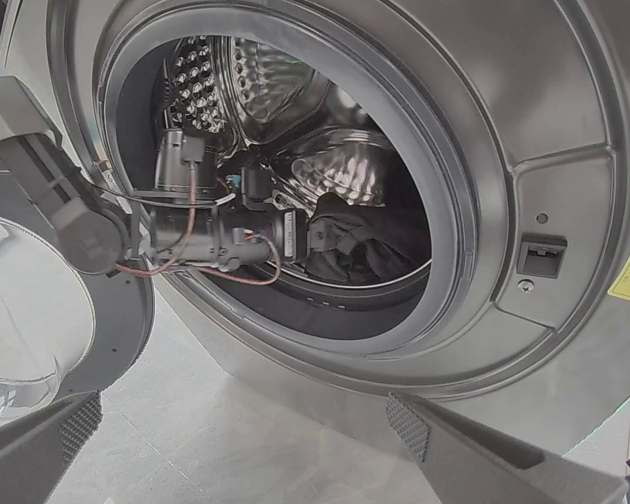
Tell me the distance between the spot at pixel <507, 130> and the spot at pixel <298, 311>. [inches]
11.1

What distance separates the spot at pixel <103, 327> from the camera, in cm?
34.9

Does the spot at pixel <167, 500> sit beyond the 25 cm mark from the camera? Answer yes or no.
Yes.

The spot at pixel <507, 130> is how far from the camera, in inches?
4.4

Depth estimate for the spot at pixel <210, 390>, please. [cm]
63.4

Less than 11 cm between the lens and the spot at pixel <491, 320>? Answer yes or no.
No.

